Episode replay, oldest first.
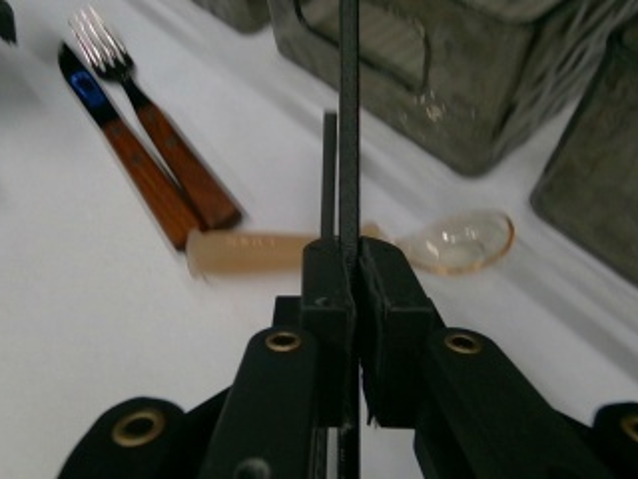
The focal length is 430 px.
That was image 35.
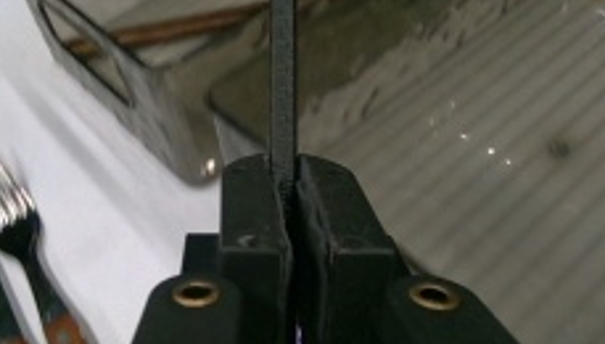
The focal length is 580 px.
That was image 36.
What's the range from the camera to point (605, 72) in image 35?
about 0.127 meters
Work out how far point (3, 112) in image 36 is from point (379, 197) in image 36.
about 0.214 meters
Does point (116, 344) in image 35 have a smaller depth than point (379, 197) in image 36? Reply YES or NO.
YES
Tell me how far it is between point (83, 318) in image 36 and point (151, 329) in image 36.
about 0.187 meters
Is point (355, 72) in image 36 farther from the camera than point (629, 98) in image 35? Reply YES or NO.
YES
